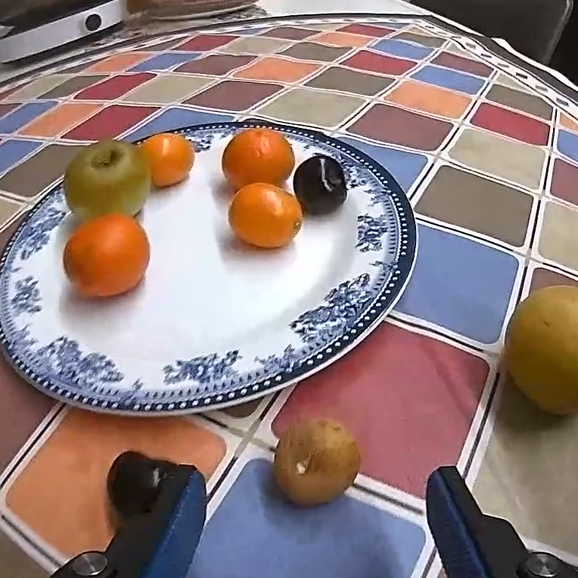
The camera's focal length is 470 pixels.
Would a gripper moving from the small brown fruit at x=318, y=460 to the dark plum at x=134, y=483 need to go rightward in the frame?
No
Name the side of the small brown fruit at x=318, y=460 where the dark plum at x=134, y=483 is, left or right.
Left
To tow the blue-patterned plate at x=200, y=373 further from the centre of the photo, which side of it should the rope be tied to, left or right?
Left
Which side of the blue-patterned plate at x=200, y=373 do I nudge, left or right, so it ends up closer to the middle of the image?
Left
